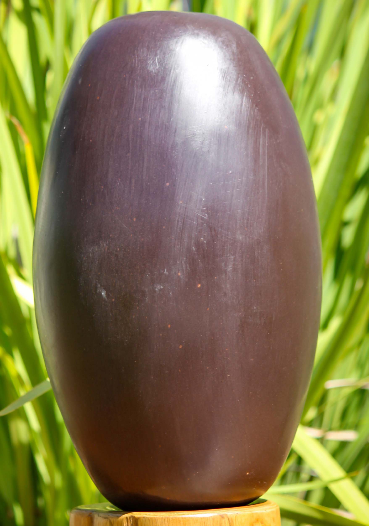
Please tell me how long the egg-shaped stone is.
about 11.8 inches
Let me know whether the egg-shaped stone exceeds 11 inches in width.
nope
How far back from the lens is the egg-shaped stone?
about 17.7 inches
